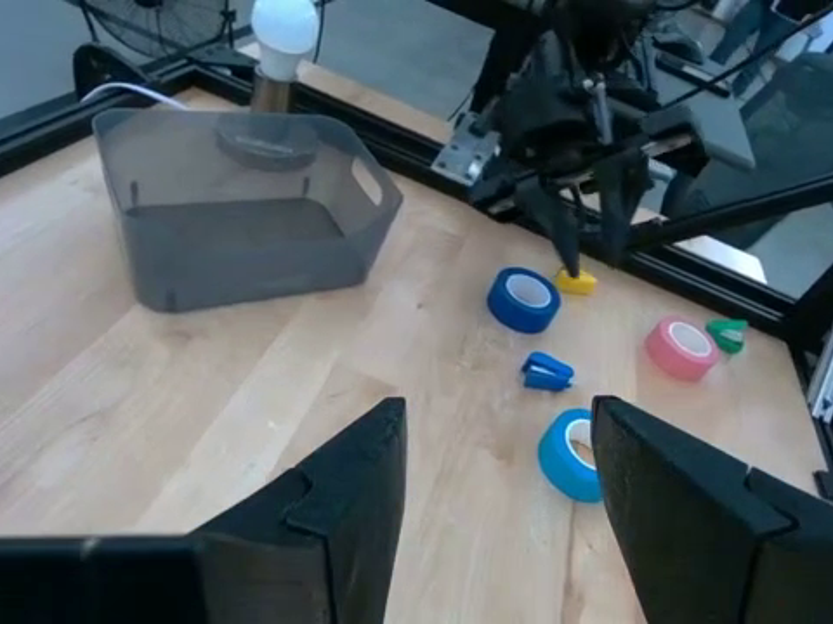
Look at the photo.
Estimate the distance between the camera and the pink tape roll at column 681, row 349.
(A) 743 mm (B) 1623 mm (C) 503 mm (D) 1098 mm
C
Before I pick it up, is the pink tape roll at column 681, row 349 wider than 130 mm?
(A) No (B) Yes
A
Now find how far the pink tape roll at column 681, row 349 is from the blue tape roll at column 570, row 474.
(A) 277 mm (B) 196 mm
B
